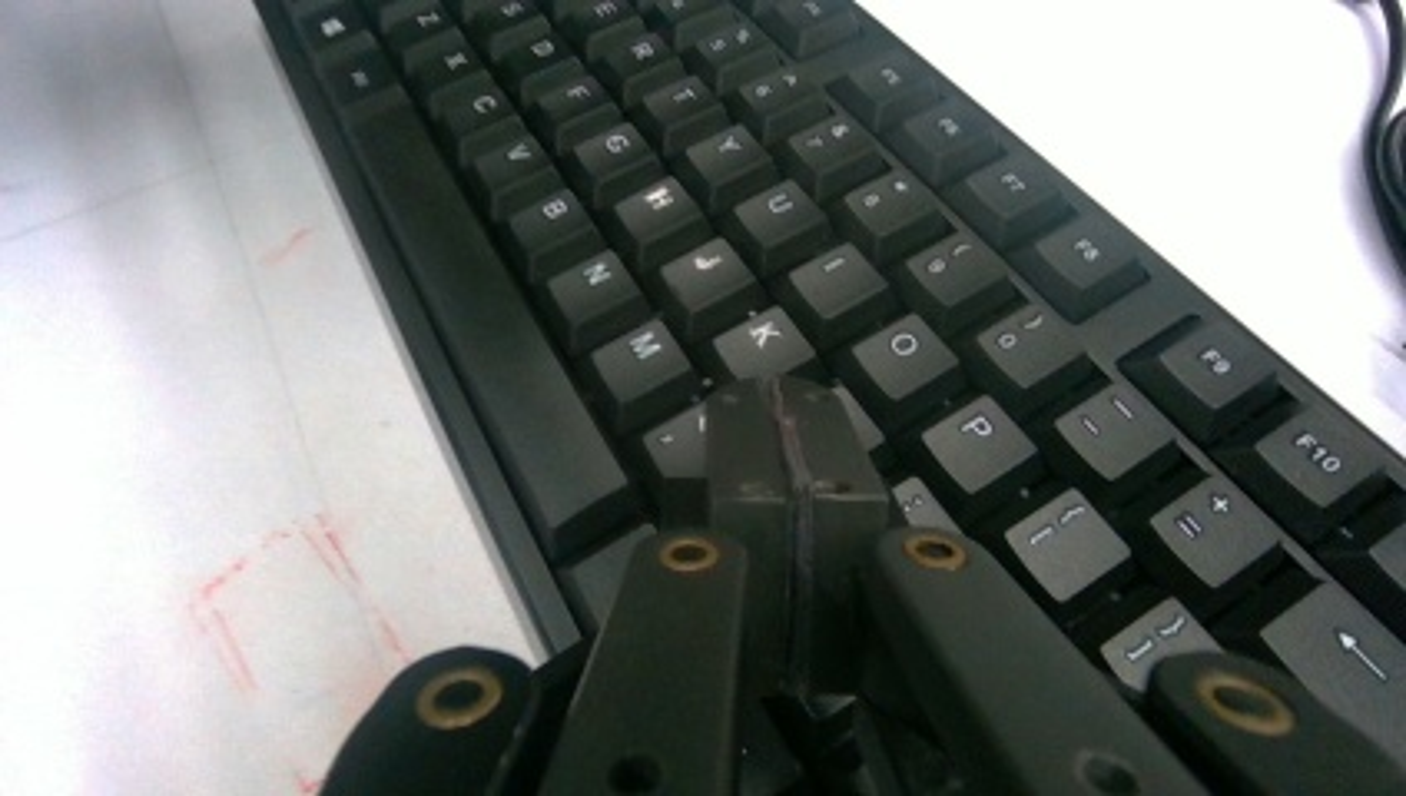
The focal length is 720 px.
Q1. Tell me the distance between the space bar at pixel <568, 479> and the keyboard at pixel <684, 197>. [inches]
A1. 2.4 in

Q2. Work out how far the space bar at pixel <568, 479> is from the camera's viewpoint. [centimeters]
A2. 11.7 cm

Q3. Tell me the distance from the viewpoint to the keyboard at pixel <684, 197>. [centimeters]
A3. 14.1 cm

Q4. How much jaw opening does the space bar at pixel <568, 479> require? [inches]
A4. 0.6 in

